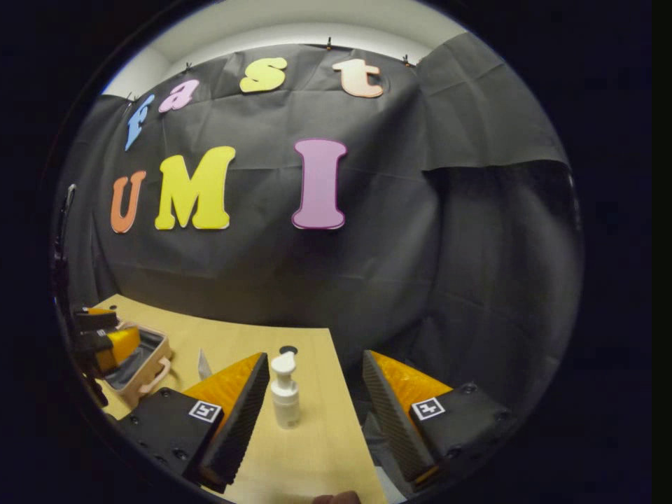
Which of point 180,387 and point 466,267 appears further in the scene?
point 466,267

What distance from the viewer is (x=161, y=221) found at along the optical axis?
2.138 ft

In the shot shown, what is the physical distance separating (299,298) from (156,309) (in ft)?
1.970

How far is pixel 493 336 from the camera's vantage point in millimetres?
518

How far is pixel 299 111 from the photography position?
25.26 inches

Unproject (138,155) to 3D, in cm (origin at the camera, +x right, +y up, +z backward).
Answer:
(-75.5, 47.1, -57.4)

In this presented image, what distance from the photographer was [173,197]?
639 millimetres

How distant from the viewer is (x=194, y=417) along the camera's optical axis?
5.0 centimetres

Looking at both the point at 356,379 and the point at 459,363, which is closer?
the point at 459,363

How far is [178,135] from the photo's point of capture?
61.4cm

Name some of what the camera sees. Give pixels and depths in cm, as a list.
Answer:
- pump bottle [285,390]: 29.2 cm

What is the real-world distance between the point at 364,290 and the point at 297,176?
47.0 cm

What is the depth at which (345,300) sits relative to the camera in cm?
76.4

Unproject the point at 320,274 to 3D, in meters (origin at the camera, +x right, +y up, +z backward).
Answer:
(-0.049, -0.082, -0.737)

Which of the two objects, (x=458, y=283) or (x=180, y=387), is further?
(x=458, y=283)

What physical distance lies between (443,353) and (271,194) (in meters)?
0.843

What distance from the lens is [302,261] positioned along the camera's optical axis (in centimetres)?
72.0

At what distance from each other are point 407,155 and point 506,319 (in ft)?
2.175
